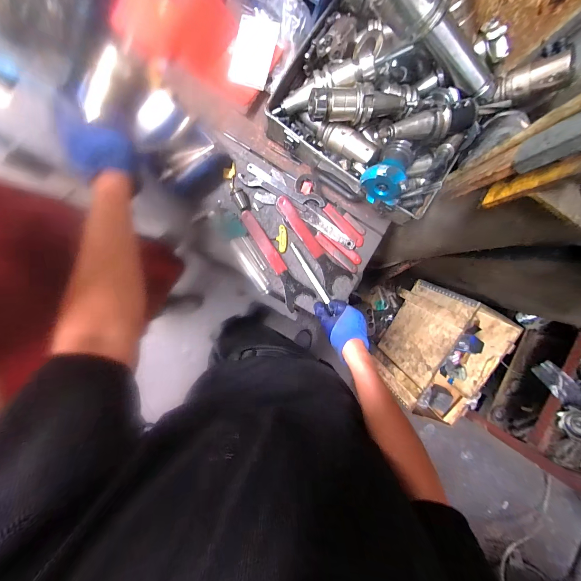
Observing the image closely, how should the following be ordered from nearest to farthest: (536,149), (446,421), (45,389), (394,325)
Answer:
1. (45,389)
2. (536,149)
3. (446,421)
4. (394,325)

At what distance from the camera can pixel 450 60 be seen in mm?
448

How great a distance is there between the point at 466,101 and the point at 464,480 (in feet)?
6.069

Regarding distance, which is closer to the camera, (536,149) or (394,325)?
(536,149)

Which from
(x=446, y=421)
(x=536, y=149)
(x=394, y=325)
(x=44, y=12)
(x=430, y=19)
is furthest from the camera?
(x=394, y=325)

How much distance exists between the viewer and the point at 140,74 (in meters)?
0.515

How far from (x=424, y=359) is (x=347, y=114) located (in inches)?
38.20

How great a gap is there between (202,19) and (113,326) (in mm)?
610

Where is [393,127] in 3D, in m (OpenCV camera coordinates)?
(0.173, -0.274, 0.442)

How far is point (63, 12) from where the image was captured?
47.1 cm

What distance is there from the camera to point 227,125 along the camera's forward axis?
0.556 meters

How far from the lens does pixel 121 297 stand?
1.124 ft

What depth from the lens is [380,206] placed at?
1.794ft

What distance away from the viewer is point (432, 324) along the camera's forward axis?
3.653 ft

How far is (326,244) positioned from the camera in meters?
0.587

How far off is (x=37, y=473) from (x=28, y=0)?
0.743m

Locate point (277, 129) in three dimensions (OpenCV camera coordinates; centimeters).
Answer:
(-2.5, -31.6, 51.5)

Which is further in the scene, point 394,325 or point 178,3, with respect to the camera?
point 394,325

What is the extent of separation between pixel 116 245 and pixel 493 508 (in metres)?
2.208

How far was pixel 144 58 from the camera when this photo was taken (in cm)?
51.2

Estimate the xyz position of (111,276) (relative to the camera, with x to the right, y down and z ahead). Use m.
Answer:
(-0.232, -0.018, 0.339)

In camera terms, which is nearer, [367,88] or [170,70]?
[367,88]

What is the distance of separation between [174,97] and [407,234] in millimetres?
680
